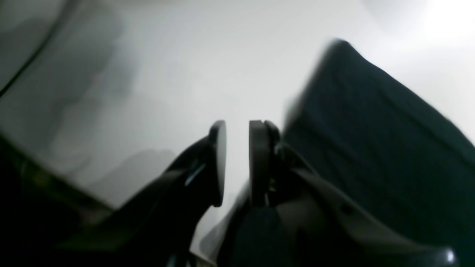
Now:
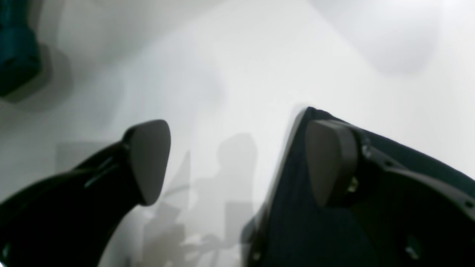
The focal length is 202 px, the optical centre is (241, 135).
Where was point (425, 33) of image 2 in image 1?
[418, 19]
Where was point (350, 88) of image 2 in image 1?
[368, 37]
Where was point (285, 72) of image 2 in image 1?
[329, 16]
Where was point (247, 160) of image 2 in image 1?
[300, 60]
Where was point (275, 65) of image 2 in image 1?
[323, 11]
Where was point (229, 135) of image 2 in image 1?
[291, 42]
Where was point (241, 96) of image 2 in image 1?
[301, 23]
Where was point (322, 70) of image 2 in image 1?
[352, 22]
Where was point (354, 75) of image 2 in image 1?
[372, 30]
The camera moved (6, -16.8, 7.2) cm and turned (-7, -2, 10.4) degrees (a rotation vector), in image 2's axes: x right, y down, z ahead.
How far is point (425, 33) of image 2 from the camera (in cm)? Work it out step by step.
In image 1: (418, 19)
Lens distortion: small
Without the rotation = (418, 19) rotated by (7, 2, -10.4) degrees = (419, -57)
Shift in y = -57 - 33 = -90 px
Pixels from centre = -57 - 135 = -192 px
Depth = (focal length * move down - pixels from centre * move ahead) / shift = (202 * (-16.8) - (-192) * 7.2) / (-90) = (-3393.6 - (-1382.4)) / (-90) = -2011.2 / (-90) = 22.3 cm
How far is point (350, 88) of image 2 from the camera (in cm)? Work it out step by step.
In image 1: (368, 37)
Lens distortion: small
Without the rotation = (368, 37) rotated by (7, 2, -10.4) degrees = (364, -23)
Shift in y = -23 - 88 = -111 px
Pixels from centre = -23 - 135 = -158 px
Depth = (focal length * move down - pixels from centre * move ahead) / shift = (202 * (-16.8) - (-158) * 7.2) / (-111) = (-3393.6 - (-1137.6)) / (-111) = -2256 / (-111) = 20.3 cm
